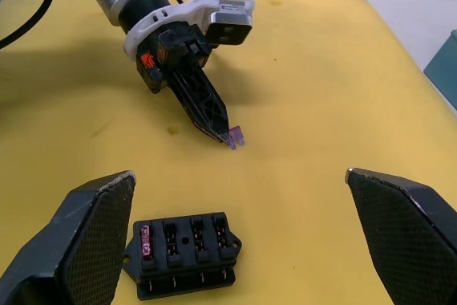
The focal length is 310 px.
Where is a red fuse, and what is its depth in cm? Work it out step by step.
Position in the image: (145, 230)
Edges: (145, 225), (146, 258)
Apparent size = √((146 − 145)² + (258 − 225)²) = 33 px
True size ≈ 2.1 cm
Depth = focal length × true size / apparent size = 310 × 2.1 / 33 = 19.7 cm
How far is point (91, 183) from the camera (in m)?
0.084
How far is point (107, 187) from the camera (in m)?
0.081
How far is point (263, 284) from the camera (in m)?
0.219
